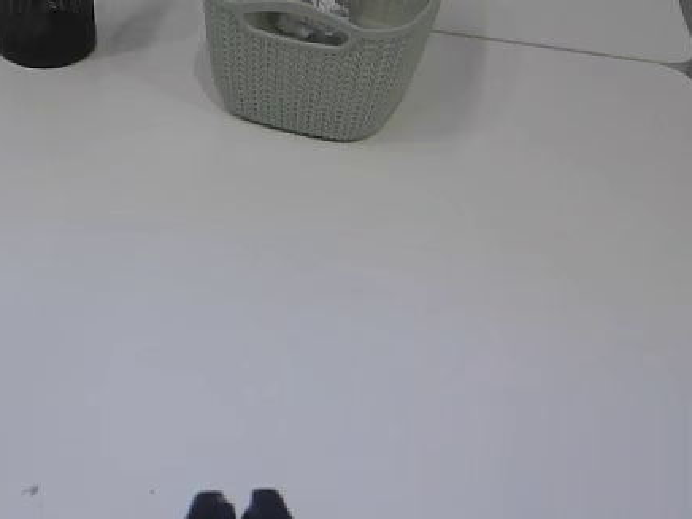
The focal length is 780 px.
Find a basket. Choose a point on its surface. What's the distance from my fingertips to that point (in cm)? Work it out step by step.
Where the fingertips would meet: at (232, 513), depth ≈ 12.1 cm
Basket: at (321, 72), depth ≈ 51.1 cm
Forward = object depth − fingertip depth = 51.1 − 12.1 = 39.0 cm
Right of the fingertips ≈ 5.4 cm
Down from the fingertips ≈ -20.7 cm
Straight-line distance = √(forward² + right² + down²) = √(39.0² + 5.4² + (-20.7)²) = 44.5 cm
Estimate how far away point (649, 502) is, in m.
0.38
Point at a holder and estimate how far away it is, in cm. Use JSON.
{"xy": [43, 27], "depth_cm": 58.3}
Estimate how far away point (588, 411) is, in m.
0.41
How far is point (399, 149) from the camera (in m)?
0.56
